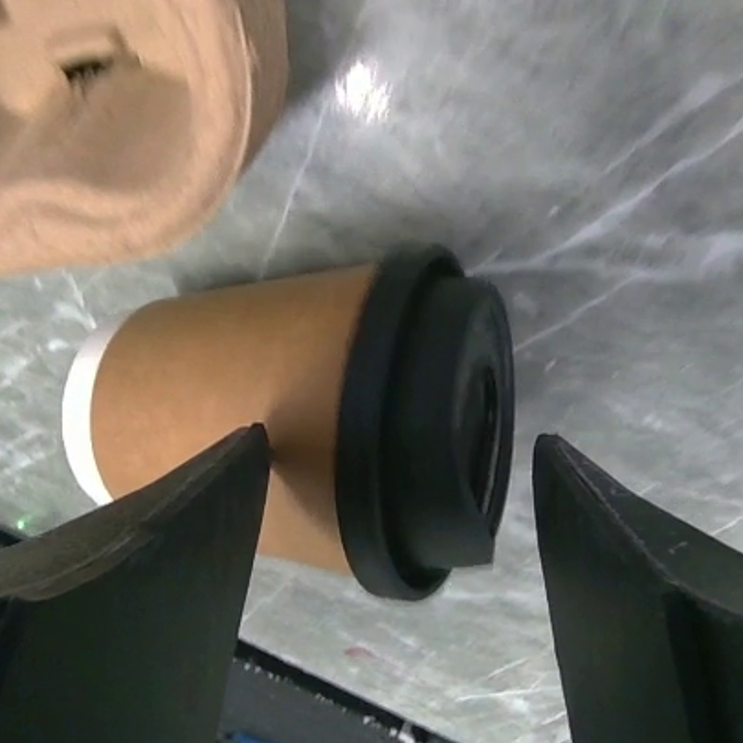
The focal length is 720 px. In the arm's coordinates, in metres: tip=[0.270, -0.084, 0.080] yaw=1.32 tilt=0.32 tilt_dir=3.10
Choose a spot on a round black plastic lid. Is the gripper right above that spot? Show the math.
Round black plastic lid: at (426, 408)
Spot straight below the gripper: (398, 447)
Gap right in the image ≈ 0.006 m
Gap up in the image ≈ 0.012 m
Image right, in the arm's axes = (cos(yaw), sin(yaw)) = (cos(1.32), sin(1.32)) = (0.248, 0.969)
Image up, in the arm's axes = (-sin(yaw), cos(yaw)) = (-0.969, 0.248)
Move = gap right * image right + gap up * image up = 0.006 * (0.248, 0.969) + 0.012 * (-0.969, 0.248) = (-0.010, 0.009) m
Goal = tip + move = (0.270, -0.084) + (-0.010, 0.009) = (0.260, -0.075) m
Distance to move = sqrt((-0.010)^2 + 0.009^2) = 0.013 m
Lined up (within 0.02 m)? 0.013 < 0.02, so yes
